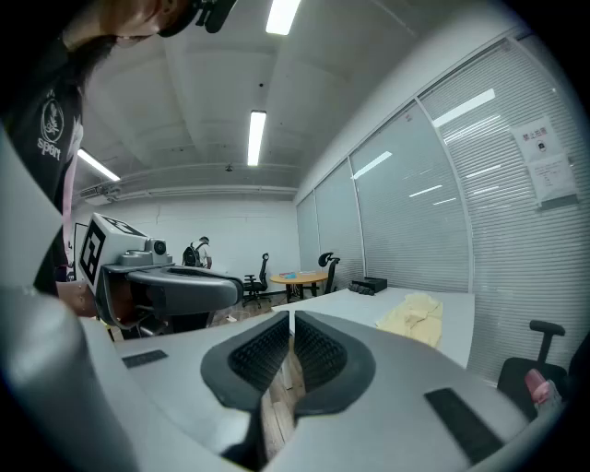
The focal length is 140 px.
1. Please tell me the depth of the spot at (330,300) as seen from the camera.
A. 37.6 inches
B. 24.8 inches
A
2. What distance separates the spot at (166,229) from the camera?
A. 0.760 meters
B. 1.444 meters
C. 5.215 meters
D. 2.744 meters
D
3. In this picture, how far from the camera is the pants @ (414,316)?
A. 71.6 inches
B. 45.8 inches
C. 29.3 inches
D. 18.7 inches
D
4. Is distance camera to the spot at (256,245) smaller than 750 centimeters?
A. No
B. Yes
B
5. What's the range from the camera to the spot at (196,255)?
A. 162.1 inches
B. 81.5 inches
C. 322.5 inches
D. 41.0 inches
B
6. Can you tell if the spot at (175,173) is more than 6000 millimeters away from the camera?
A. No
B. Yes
A
